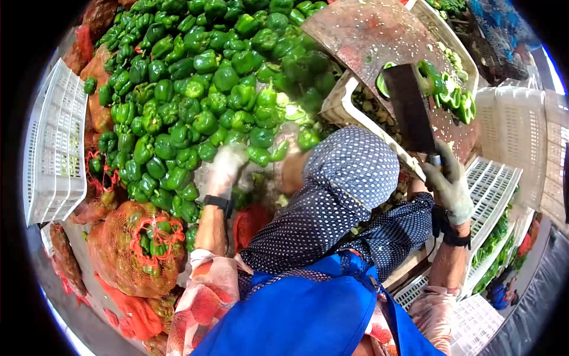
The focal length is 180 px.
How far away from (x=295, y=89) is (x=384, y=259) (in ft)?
1.845

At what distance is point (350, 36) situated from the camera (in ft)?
0.836

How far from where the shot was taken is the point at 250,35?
1.478 ft

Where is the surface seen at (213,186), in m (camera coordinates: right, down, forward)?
(-0.191, 0.006, 0.370)

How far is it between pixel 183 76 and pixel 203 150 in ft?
0.906

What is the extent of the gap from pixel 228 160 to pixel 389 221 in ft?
1.531

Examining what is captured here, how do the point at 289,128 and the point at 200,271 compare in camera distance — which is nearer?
the point at 200,271

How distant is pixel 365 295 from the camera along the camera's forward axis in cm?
18.8

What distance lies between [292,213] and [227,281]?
152mm

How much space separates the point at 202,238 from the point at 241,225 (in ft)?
1.080

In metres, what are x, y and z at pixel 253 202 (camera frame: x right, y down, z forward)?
(-0.166, 0.066, 0.632)

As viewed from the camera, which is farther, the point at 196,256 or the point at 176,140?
the point at 176,140

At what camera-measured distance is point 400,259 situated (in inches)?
16.78

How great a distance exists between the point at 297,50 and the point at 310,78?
106 millimetres

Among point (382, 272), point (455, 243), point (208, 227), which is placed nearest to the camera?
point (455, 243)

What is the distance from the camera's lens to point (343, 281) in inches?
8.07

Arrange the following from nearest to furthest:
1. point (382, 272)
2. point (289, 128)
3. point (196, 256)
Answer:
point (196, 256) < point (382, 272) < point (289, 128)

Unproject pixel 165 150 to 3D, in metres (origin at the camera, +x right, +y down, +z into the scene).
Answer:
(-0.429, -0.107, 0.453)

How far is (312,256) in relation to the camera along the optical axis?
292mm

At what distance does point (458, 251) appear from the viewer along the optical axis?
8.41 inches

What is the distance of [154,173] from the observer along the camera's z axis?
17.97 inches

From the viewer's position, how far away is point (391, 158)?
21.6cm

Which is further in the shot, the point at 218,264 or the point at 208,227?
the point at 208,227
